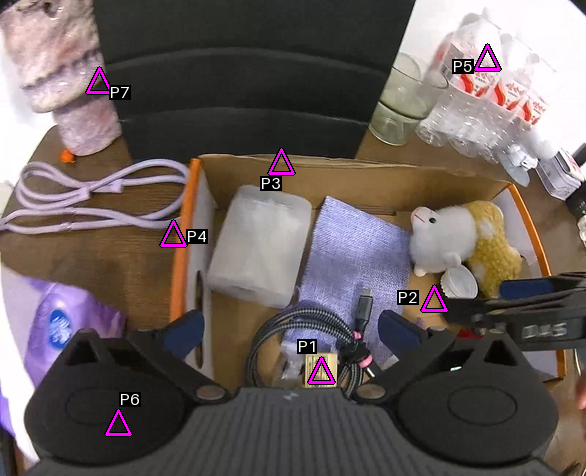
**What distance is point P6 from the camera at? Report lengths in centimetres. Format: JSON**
{"estimate_cm": 4.0}

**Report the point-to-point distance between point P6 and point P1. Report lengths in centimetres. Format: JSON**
{"estimate_cm": 15.8}

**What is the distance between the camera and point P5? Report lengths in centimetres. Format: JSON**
{"estimate_cm": 20.4}

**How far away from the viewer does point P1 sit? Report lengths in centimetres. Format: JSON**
{"estimate_cm": 17.9}

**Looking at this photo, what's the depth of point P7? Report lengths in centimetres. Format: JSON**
{"estimate_cm": 19.0}

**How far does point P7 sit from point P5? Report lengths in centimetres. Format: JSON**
{"estimate_cm": 43.7}

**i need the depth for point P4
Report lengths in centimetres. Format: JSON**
{"estimate_cm": 23.6}

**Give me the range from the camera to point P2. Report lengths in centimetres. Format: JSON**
{"estimate_cm": 23.4}

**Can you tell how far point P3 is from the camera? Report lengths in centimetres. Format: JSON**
{"estimate_cm": 20.2}

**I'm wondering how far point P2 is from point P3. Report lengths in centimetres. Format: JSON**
{"estimate_cm": 18.7}

